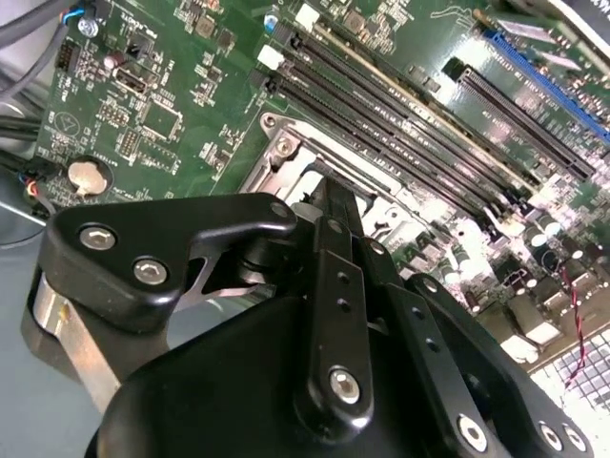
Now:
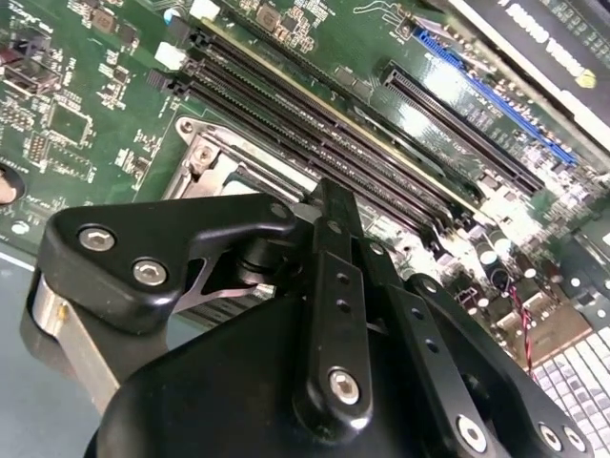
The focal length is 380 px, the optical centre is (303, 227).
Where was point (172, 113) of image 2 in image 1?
[258, 108]
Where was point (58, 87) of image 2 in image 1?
[155, 86]
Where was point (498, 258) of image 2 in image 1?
[547, 241]
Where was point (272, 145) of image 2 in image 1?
[347, 137]
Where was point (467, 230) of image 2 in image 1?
[524, 214]
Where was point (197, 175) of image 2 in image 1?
[276, 166]
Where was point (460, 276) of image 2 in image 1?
[510, 259]
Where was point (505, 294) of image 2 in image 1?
[554, 274]
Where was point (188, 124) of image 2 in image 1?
[270, 119]
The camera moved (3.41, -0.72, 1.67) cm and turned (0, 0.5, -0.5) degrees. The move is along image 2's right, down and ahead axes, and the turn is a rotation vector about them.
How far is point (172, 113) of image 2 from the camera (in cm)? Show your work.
Same point in image 1: (258, 108)
Lens distortion: small
Corrected for the turn = (258, 108) rotated by (0, -0.5, 0.5) degrees = (256, 107)
Parallax in x = 256 - 172 = 84 px
Pixels from centre = 256 - 303 = -47 px
Depth = (focal length · move right - pixels from centre · move ahead) / parallax = (380 · 3.41 - (-47) · 1.67) / 84 = (1295.8 - (-78.49)) / 84 = 1374.29 / 84 = 16.4 cm
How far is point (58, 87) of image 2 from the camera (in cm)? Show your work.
Same point in image 1: (155, 86)
Lens distortion: small
Corrected for the turn = (155, 86) rotated by (0, -0.5, 0.5) degrees = (152, 84)
Parallax in x = 152 - 58 = 94 px
Pixels from centre = 152 - 303 = -151 px
Depth = (focal length · move right - pixels from centre · move ahead) / parallax = (380 · 3.41 - (-151) · 1.67) / 94 = (1295.8 - (-252.17)) / 94 = 1547.97 / 94 = 16.5 cm
